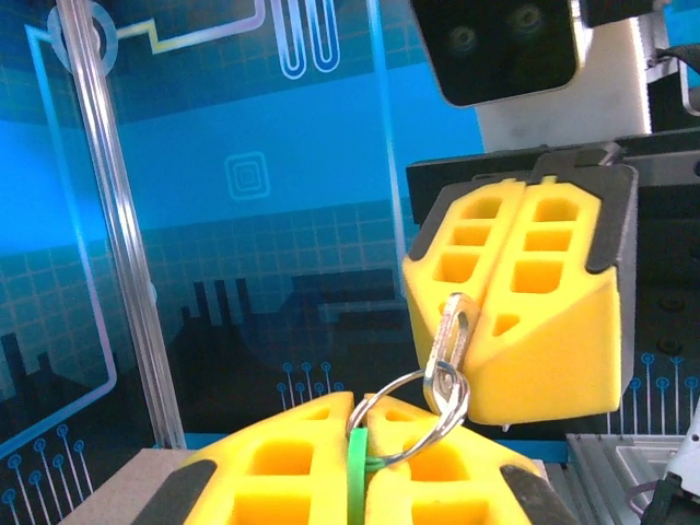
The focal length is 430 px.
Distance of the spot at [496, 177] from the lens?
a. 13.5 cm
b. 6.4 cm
a
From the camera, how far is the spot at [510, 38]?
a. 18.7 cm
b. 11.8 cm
b
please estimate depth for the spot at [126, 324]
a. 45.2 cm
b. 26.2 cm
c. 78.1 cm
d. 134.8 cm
c
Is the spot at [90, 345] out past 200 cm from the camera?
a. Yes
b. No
b
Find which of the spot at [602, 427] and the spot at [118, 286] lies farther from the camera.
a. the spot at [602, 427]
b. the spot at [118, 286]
b
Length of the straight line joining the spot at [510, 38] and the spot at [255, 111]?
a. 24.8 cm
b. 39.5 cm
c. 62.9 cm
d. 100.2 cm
c
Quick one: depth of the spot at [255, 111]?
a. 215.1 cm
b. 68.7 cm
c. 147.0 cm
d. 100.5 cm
b
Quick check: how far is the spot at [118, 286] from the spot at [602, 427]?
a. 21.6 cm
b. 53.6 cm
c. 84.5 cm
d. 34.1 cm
c
